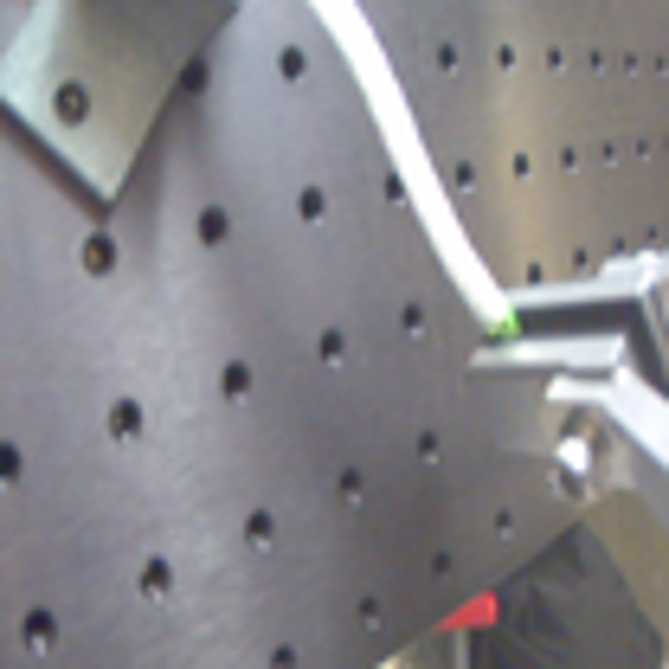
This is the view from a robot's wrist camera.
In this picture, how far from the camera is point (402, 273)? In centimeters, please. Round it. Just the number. 17
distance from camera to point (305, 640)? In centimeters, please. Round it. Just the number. 15
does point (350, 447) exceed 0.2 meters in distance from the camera No.
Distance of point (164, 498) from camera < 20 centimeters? Yes.
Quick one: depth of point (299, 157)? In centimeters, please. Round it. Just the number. 15
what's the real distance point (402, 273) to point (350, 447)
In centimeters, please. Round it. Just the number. 3
